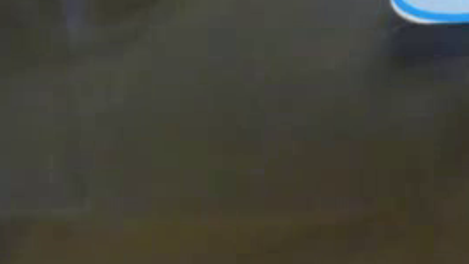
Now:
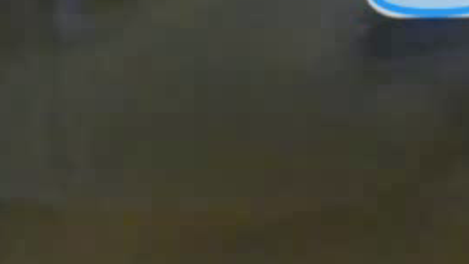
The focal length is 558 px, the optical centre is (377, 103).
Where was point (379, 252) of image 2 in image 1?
[407, 262]
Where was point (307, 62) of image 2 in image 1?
[331, 70]
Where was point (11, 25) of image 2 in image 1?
[21, 37]
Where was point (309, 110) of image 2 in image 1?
[333, 119]
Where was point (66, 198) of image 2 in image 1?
[82, 214]
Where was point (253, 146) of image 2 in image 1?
[276, 158]
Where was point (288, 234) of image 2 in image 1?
[313, 247]
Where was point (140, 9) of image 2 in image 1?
[155, 19]
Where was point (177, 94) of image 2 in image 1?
[196, 105]
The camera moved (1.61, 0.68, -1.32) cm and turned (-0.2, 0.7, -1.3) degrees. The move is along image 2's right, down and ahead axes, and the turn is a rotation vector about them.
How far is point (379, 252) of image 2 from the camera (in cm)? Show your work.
Same point in image 1: (407, 262)
Lens distortion: too large to triangulate
Depth by eye ~ 53.8 cm
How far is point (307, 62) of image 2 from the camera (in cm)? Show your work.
Same point in image 1: (331, 70)
Lens distortion: too large to triangulate
Depth by eye ~ 47.2 cm
